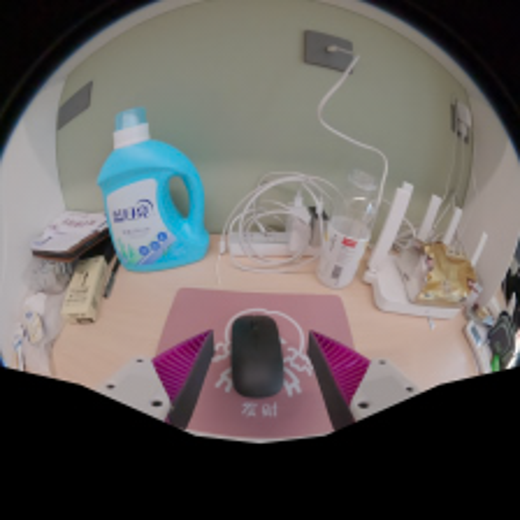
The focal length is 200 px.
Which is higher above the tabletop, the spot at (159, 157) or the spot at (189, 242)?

The spot at (159, 157) is higher.

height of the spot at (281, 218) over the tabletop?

It's 4.9 centimeters up.

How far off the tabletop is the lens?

The camera is at 23.8 centimeters.

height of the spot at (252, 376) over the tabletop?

It's 2.8 centimeters up.

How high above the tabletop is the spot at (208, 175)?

Its height is 13.0 centimeters.

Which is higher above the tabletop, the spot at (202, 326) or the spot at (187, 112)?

It's the spot at (187, 112).

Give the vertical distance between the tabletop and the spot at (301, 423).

Its height is 0.0 centimeters.

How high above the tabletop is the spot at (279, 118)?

Its height is 24.0 centimeters.

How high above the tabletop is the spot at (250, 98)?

Its height is 27.6 centimeters.

